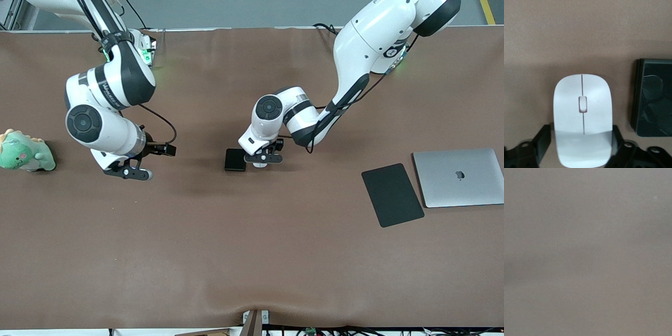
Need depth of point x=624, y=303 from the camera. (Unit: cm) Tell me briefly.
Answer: The camera is separated from point x=624, y=303 by 38.5 centimeters.
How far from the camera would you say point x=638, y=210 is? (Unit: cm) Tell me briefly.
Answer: Along the camera's viewing axis, point x=638, y=210 is 34.2 centimeters out.
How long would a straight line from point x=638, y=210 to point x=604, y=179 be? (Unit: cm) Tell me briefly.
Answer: In the real scene, point x=638, y=210 and point x=604, y=179 are separated by 4.8 centimeters, point to point.
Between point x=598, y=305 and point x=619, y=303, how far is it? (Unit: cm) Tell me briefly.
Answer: The distance separating point x=619, y=303 and point x=598, y=305 is roughly 2.3 centimeters.
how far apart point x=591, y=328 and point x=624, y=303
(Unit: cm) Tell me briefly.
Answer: The vector from point x=591, y=328 to point x=624, y=303 has a length of 5.1 centimeters.
